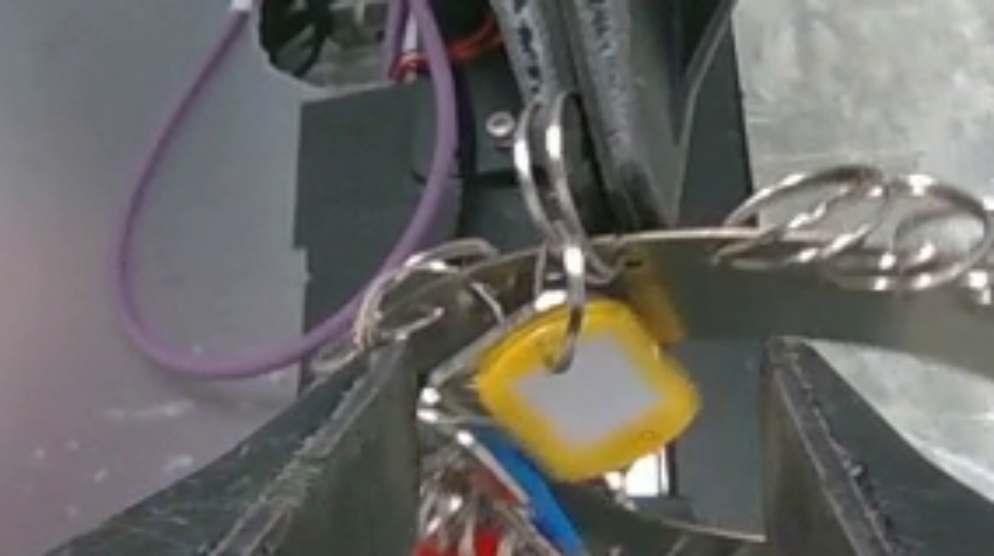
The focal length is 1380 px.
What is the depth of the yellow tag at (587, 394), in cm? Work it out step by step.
Physical size: about 2.2 cm
Endpoints: (526, 319), (639, 457)
Size in pixels = sqrt((639 - 526)^2 + (457 - 319)^2) = 178 px
Distance = focal length * physical size / size in pixels = 1380 * 2.2 / 178 = 17.1 cm
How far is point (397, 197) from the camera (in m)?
0.49
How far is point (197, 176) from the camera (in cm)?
51.8
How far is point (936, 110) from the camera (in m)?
0.48
